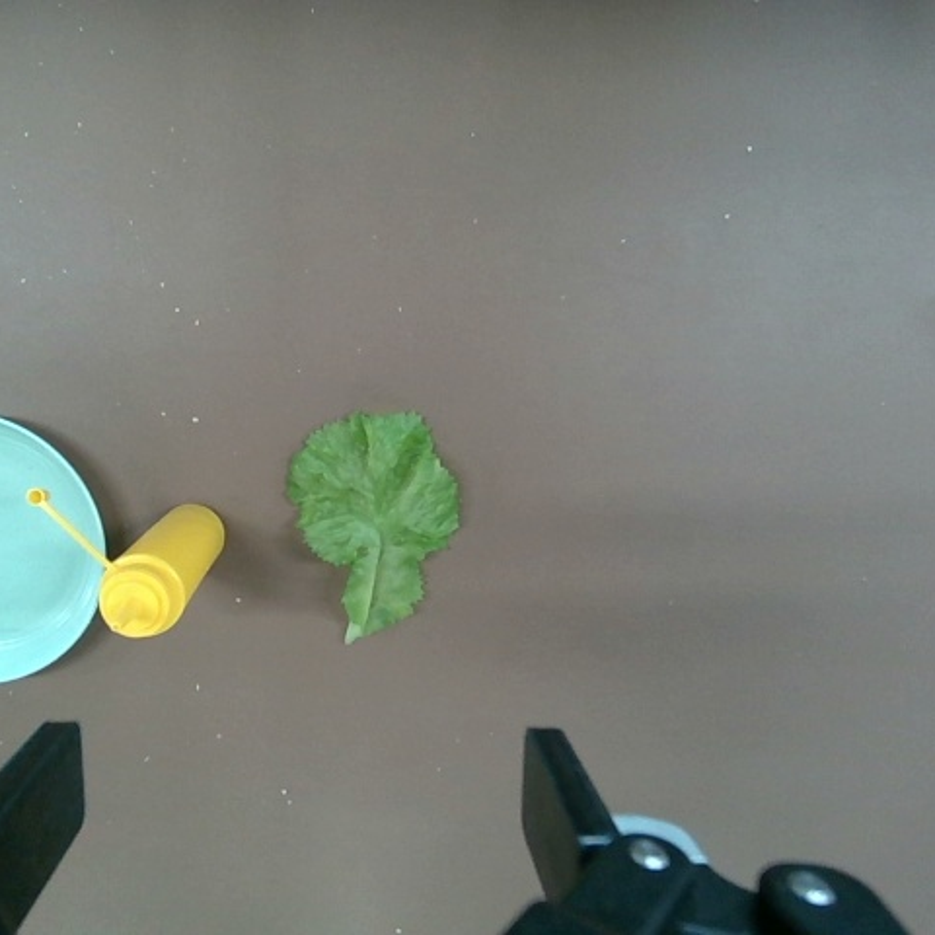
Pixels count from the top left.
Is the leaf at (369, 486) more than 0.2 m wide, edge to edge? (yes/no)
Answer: no
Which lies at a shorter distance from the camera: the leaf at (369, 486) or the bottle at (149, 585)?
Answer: the bottle
